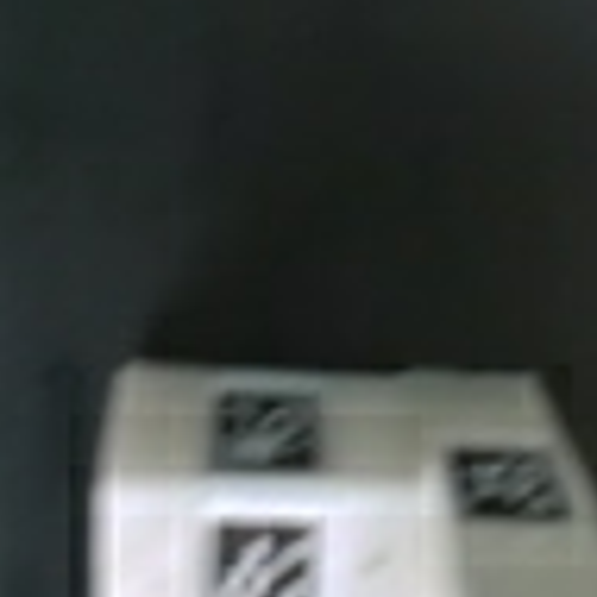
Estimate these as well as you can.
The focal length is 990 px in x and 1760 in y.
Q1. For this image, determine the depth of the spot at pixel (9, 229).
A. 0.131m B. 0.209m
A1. B. 0.209m

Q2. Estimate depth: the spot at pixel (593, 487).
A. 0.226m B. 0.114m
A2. A. 0.226m

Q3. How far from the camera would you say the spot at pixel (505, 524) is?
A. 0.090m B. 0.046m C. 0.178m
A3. C. 0.178m

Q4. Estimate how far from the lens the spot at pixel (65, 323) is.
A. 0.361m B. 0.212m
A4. B. 0.212m

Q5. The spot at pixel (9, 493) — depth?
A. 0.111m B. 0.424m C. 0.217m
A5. C. 0.217m

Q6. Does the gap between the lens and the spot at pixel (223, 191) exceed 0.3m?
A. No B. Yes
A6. A. No

